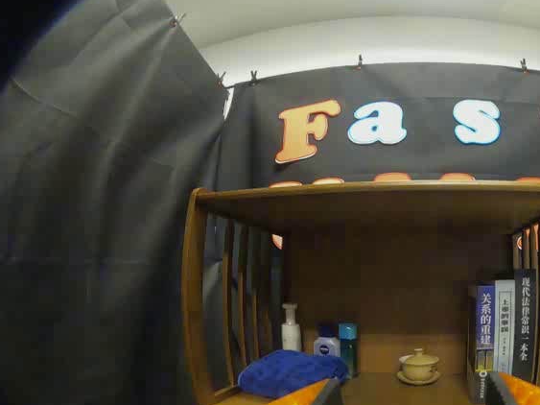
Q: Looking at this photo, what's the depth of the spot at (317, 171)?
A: 126.5 cm
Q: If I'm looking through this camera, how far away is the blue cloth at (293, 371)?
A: 51.1 cm
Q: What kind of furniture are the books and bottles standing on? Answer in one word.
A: Shelf
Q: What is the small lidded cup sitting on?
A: The small lidded cup is sitting on a saucer.
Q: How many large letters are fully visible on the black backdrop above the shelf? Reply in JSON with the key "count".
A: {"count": 3}
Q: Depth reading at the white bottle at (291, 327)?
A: 70.1 cm
